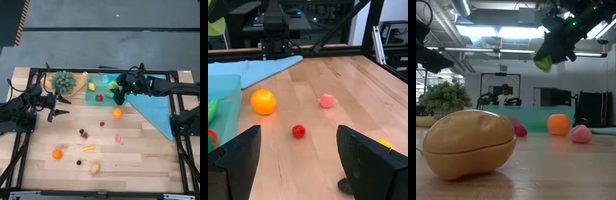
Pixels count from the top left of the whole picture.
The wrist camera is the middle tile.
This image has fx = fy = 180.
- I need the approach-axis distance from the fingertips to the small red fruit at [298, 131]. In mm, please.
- 194 millimeters
